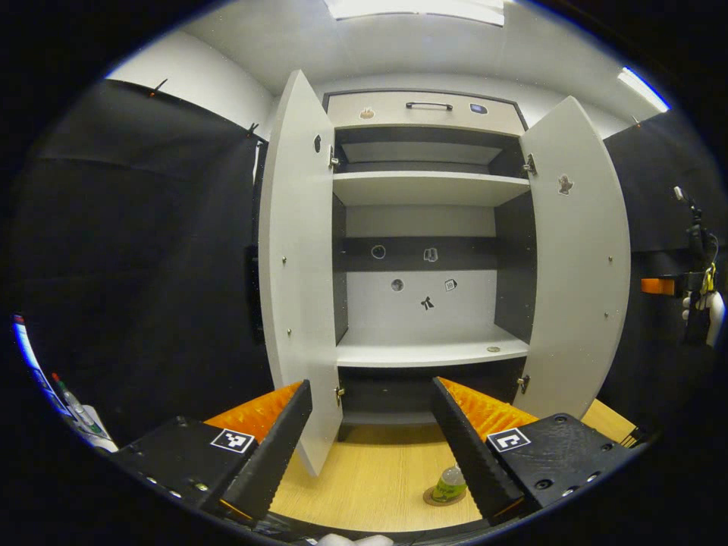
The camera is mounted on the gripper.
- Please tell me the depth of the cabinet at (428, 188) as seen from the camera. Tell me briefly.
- The cabinet at (428, 188) is at a depth of 52 cm.
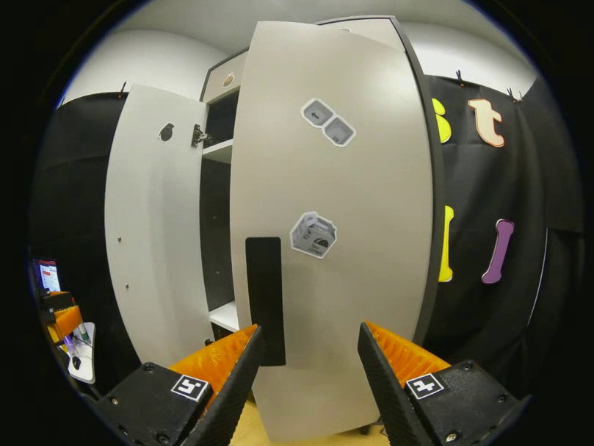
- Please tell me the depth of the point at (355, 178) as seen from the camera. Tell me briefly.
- The point at (355, 178) is at a depth of 29 cm.
